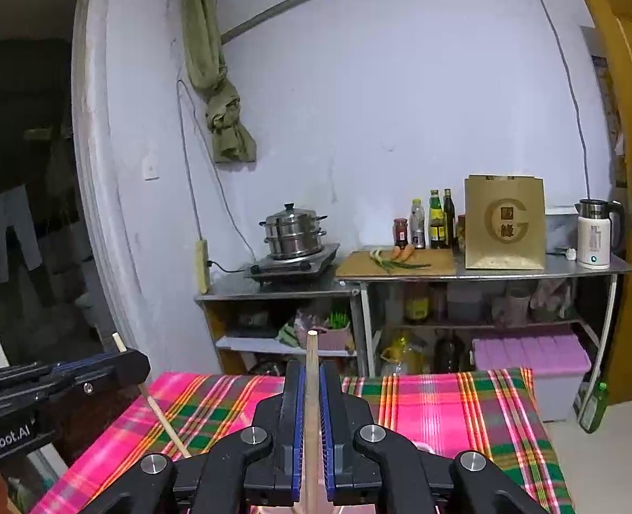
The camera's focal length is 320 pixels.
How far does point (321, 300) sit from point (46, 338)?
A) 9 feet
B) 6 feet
A)
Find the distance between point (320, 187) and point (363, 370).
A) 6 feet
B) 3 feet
B)
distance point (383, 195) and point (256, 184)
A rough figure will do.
2 feet
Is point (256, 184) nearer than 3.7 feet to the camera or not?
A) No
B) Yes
A)
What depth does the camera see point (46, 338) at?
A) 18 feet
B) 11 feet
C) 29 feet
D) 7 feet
D)
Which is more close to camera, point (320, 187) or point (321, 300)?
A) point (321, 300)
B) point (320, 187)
A)
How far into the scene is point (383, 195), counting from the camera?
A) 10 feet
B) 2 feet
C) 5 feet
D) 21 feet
C)
